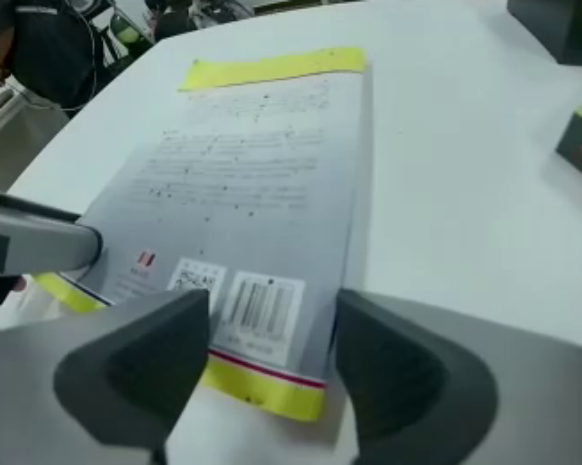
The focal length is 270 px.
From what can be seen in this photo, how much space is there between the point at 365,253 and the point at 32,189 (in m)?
0.39

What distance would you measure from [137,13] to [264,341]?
11.283 ft

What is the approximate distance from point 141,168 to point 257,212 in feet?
0.39

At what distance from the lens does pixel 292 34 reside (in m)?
0.28

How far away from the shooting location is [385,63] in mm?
206

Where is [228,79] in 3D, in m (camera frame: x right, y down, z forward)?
(-0.064, -0.155, 0.238)

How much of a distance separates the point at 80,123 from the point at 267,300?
1.330ft

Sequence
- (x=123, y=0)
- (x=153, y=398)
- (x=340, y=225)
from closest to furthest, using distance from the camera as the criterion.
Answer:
(x=153, y=398) < (x=340, y=225) < (x=123, y=0)

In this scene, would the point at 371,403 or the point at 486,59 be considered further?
the point at 486,59

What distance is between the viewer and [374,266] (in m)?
0.13

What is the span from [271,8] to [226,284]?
3.54m

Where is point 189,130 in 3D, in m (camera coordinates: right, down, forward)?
(-0.087, -0.084, 0.207)

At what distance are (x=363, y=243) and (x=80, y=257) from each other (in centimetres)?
15.7

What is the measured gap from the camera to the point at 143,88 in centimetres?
31.2

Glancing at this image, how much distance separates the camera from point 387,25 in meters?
0.24

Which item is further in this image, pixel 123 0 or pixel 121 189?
pixel 123 0

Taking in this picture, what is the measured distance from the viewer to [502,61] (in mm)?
172

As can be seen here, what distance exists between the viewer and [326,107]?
18.4 cm

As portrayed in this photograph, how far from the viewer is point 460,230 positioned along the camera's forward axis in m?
0.13

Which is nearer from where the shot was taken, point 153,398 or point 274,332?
point 153,398

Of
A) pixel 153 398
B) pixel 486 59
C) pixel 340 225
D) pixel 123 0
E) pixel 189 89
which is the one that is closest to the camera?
pixel 153 398

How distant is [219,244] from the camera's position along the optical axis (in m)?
0.14

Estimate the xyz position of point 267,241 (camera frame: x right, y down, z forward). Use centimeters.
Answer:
(-1.2, 0.5, 13.9)
